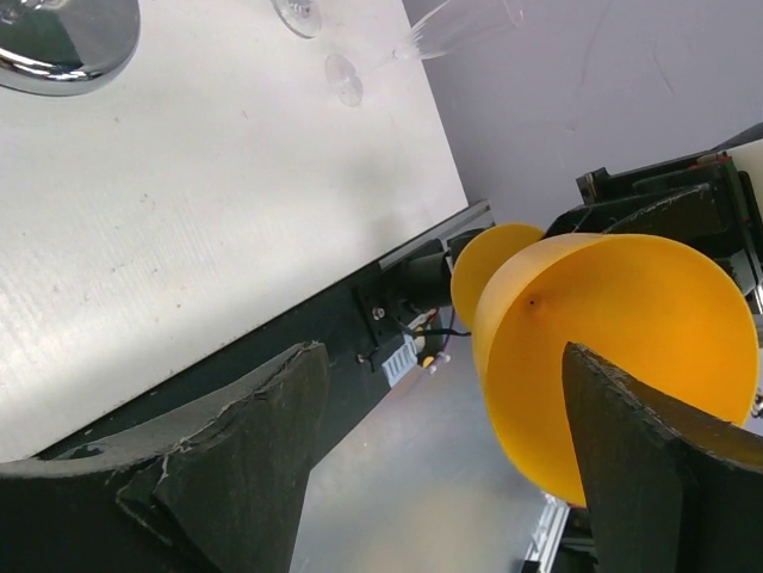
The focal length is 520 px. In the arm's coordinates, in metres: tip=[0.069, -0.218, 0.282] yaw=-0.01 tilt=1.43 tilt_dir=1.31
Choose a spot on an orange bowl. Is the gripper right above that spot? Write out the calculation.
Orange bowl: pixel (639, 322)
Going straight down, the gripper lands at: (21, 426)
Gap right in the picture ≈ 0.061 m
Gap up in the picture ≈ 0.022 m
Picture right, in the arm's axes = (cos(yaw), sin(yaw)) = (cos(-0.01), sin(-0.01)) = (1.000, -0.010)
Picture up, in the arm's axes = (-sin(yaw), cos(yaw)) = (0.010, 1.000)
Move = gap right × picture right + gap up × picture up = 0.061 × (1.000, -0.010) + 0.022 × (0.010, 1.000) = (0.061, 0.021) m
New position = tip + move = (0.069, -0.218) + (0.061, 0.021) = (0.130, -0.197) m
Length of the move = √(0.061² + 0.021²) = 0.065 m
Lined up (within 0.02 m)? 0.065 ≥ 0.02, so no
